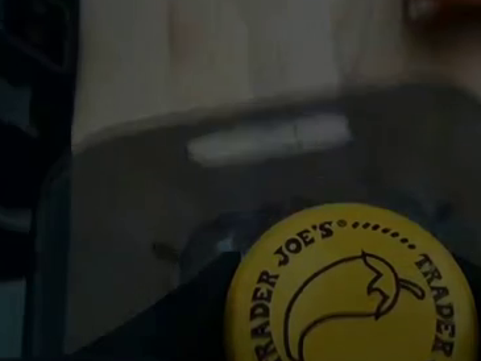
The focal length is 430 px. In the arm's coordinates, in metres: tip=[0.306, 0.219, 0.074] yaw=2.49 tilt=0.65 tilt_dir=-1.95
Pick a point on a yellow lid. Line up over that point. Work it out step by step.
Yellow lid: at (351, 337)
Going straight down, the gripper lands at: (347, 269)
Error right in the picture ~ 0.005 m
Error up in the picture ~ -0.014 m
Picture right, in the arm's axes = (cos(yaw), sin(yaw)) = (cos(2.49), sin(2.49)) = (-0.795, 0.606)
Picture up, in the arm's axes = (-sin(yaw), cos(yaw)) = (-0.606, -0.795)
Move = error right * picture right + error up * picture up = 0.005 * (-0.795, 0.606) + (-0.014) * (-0.606, -0.795) = (0.005, 0.014) m
Goal = tip + move = (0.306, 0.219) + (0.005, 0.014) = (0.311, 0.233) m
Distance to move = sqrt(0.005**2 + 0.014**2) = 0.015 m
Lined up before the move (within 0.02 m)? 0.015 < 0.02, so yes
